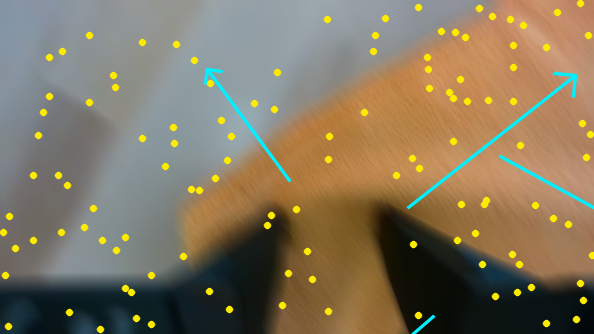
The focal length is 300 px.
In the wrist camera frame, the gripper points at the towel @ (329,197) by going up.
